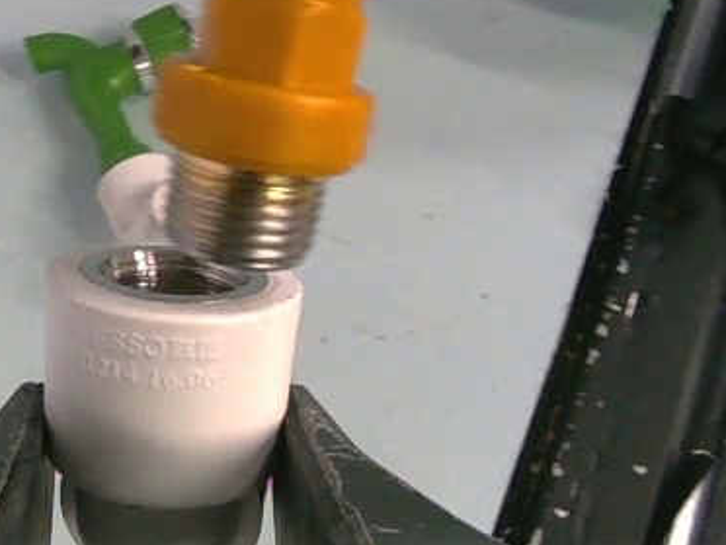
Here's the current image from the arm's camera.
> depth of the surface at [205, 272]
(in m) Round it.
0.12 m
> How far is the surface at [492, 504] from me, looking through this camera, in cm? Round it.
36 cm
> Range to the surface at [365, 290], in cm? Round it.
39 cm
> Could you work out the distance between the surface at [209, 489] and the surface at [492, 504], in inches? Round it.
11 in
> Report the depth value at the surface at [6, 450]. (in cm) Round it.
10 cm
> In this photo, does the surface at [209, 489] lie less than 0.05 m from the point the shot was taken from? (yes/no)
no
